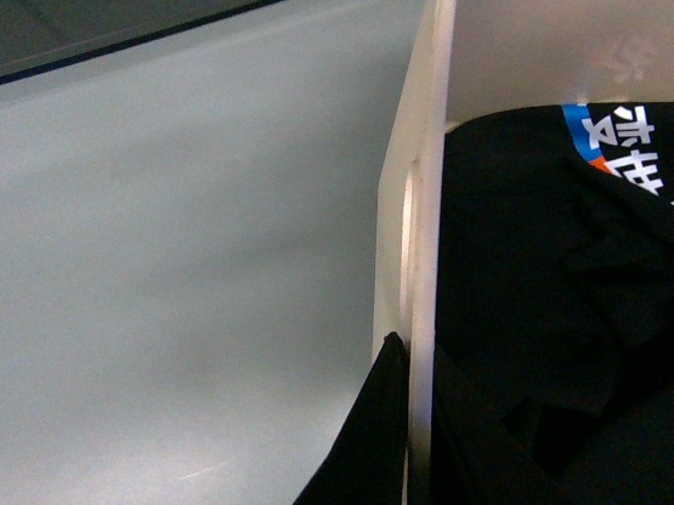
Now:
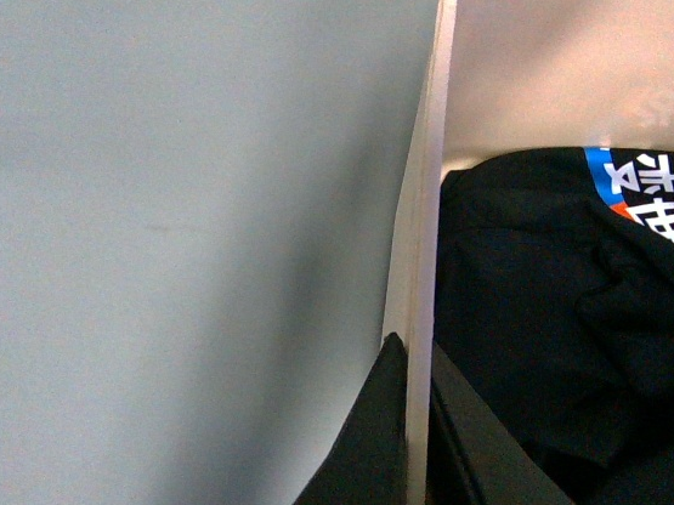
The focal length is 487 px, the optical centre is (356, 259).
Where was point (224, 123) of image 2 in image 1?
[181, 88]
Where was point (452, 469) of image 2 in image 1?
on the gripper
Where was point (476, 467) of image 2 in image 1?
on the gripper
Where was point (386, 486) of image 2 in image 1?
on the gripper
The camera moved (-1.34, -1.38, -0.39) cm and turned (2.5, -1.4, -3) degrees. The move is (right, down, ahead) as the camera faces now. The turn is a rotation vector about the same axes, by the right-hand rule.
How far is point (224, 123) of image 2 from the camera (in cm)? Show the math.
Match in image 1: (181, 88)
Lens distortion: small
Without the rotation = (181, 88) rotated by (-2.5, 1.4, 3) degrees = (205, 104)
Disparity in x = 205 − 224 = -19 px
Pixels from centre = 205 − 356 = -151 px
Depth = (focal length × move right − pixels from centre × move ahead) / disparity = (487 × (-1.34) − (-151) × (-0.39)) / (-19) = (-652.58 − 58.89) / (-19) = -711.47 / (-19) = 37.4 cm
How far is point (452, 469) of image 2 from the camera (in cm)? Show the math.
Match in image 1: it moves with the camera, so can't triangulate
Depth by eye ≈ 6.8 cm
